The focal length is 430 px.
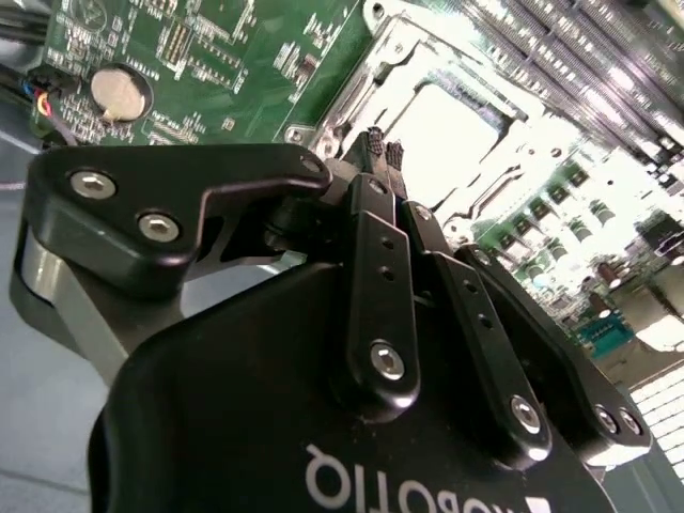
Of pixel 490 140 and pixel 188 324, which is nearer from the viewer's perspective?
pixel 188 324

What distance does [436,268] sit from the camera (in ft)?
0.353

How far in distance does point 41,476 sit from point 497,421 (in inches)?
4.49

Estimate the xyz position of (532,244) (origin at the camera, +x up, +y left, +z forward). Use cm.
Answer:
(0.5, -9.4, 20.5)

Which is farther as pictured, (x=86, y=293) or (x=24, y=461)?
(x=24, y=461)

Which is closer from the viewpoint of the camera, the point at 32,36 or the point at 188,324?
the point at 188,324

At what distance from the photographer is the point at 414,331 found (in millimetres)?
79

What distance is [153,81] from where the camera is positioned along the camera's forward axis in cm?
16.4

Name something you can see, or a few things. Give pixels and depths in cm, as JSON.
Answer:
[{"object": "cpu cover", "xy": [373, 75], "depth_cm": 15.5}]

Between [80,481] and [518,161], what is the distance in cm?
18.7

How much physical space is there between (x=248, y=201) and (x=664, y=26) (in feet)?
0.516

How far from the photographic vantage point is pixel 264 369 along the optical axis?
0.219 ft

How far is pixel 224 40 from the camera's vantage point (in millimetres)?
154

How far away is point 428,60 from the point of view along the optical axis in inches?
5.94

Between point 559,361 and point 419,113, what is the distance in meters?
0.102

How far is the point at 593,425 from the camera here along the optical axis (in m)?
0.087

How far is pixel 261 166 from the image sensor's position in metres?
0.106

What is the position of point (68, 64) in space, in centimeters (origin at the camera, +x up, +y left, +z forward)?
(7.3, 10.4, 16.1)
